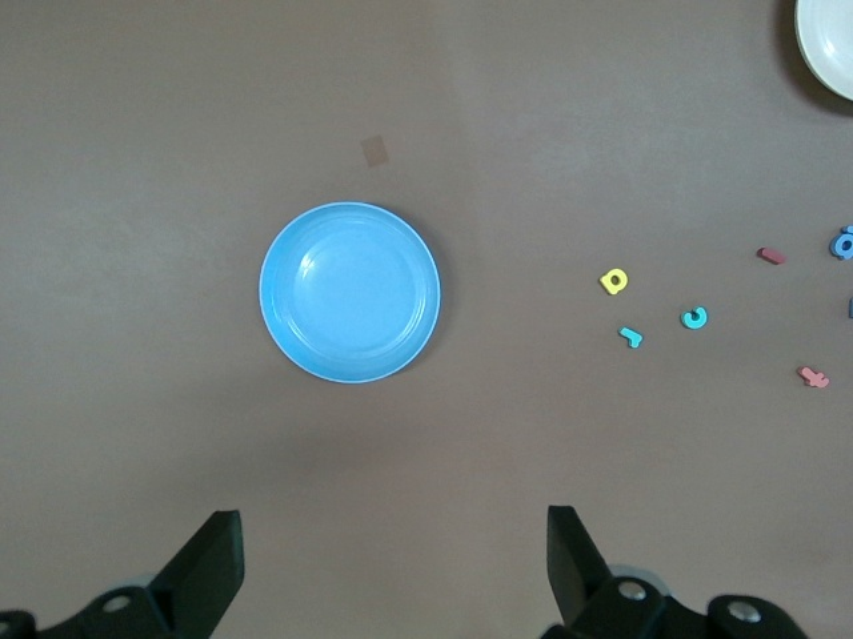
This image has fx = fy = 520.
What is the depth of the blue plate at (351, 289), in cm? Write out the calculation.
Real size ≈ 19.6 cm
Opposite edges: (349, 203), (349, 382)
Apparent size = 382 - 203 = 179 px
Depth = focal length · real size / apparent size = 520 · 19.6 / 179 = 56.9 cm
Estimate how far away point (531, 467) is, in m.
0.609
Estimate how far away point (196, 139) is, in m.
0.560
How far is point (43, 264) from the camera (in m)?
0.588
